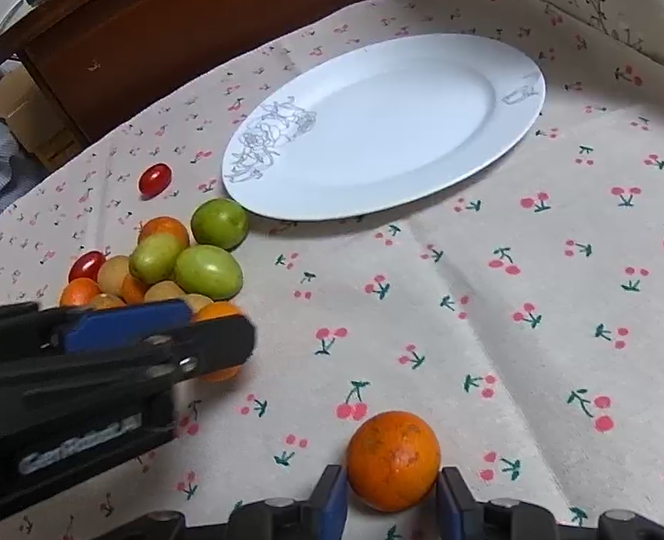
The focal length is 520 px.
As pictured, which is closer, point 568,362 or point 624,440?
point 624,440

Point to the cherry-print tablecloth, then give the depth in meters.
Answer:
(646, 303), 0.179 meters

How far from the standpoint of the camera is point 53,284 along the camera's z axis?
14.32 inches

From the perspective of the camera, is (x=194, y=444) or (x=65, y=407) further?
(x=194, y=444)

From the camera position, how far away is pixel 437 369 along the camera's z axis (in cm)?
19.6

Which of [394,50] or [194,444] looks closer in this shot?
[194,444]

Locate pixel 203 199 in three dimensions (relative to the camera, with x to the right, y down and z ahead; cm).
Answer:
(-8.7, -4.9, 35.3)

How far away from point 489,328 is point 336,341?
6.6cm

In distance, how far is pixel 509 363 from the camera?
18.6 centimetres

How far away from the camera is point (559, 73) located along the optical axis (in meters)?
0.307

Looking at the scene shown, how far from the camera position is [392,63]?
0.373 metres

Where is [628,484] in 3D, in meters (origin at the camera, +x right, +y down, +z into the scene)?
(0.092, 0.065, 0.137)

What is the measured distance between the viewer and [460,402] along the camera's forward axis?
0.183 metres

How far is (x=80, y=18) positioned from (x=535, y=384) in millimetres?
539

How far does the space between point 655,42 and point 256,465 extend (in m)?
0.290

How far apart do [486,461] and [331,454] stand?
0.192ft

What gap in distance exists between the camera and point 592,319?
0.184 m

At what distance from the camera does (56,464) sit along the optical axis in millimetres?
100
